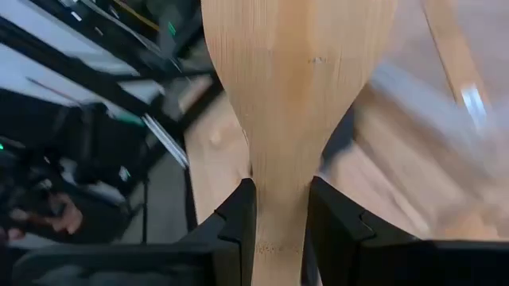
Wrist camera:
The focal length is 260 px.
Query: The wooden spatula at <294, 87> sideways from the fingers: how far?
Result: 0.2 centimetres to the right.
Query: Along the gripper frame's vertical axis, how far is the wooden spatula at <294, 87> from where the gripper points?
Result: 4.2 centimetres up relative to the gripper axis.
